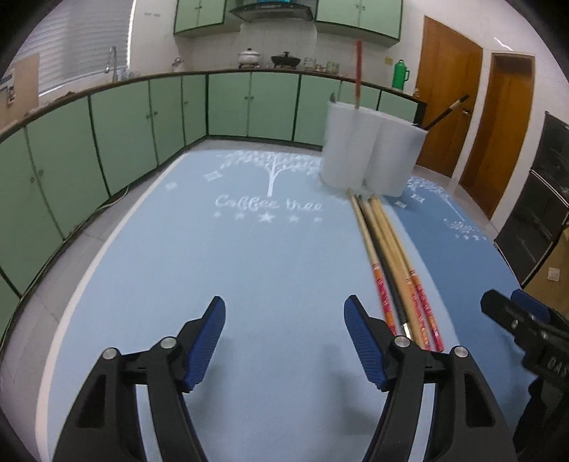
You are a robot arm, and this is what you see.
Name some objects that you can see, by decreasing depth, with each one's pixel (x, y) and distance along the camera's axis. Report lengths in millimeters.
1. green cabinet: [228, 93]; 1754 mm
2. green cabinet: [273, 96]; 1726 mm
3. green cabinet: [315, 92]; 1631 mm
4. white cooking pot: [249, 57]; 1619 mm
5. green cabinet: [193, 87]; 1535 mm
6. green cabinet: [369, 96]; 1534 mm
7. green cabinet: [391, 103]; 1525 mm
8. green thermos: [401, 73]; 1338 mm
9. green cabinet: [166, 104]; 1272 mm
10. green cabinet: [122, 123]; 946 mm

